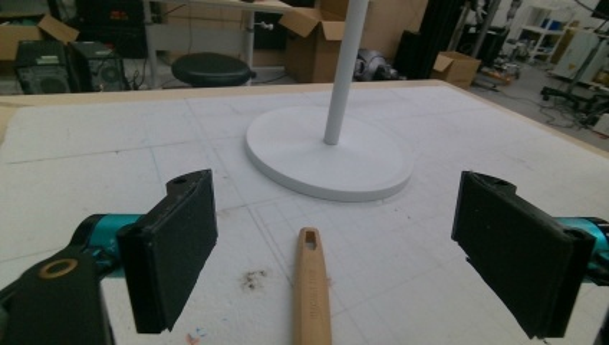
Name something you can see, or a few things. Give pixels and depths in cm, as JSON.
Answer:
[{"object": "wooden handle", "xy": [310, 288], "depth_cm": 20.7}]

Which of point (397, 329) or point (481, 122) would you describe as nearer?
point (397, 329)

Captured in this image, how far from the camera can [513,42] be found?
4015 mm

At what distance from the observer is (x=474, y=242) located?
9.0 centimetres

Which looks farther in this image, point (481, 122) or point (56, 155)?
point (481, 122)

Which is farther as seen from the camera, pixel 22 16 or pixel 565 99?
pixel 565 99

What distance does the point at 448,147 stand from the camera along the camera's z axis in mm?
460

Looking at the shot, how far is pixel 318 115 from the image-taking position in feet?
1.499

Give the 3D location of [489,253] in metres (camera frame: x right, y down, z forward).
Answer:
(0.050, 0.022, 0.084)

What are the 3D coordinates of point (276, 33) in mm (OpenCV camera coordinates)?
(-239, -1175, 2635)

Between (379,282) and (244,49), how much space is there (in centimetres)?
207.8

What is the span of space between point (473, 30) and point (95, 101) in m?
3.822

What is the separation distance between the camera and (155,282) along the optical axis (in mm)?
66

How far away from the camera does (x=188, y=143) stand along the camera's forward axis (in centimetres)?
36.9

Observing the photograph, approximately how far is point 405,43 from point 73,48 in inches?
112.25

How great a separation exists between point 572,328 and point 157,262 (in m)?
0.297

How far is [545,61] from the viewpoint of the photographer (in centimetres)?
408.3

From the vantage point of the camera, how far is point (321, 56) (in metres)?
2.266
